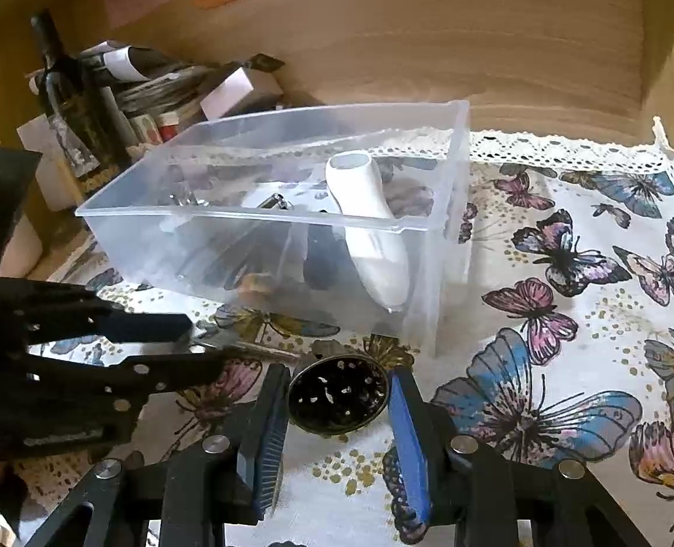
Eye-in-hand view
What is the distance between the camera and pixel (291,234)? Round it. 0.15 meters
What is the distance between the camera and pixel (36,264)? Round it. 0.37 meters
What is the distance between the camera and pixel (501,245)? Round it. 0.22 meters
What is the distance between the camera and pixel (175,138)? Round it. 0.30 meters
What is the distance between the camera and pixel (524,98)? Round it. 0.33 meters
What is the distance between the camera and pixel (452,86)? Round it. 0.35 meters
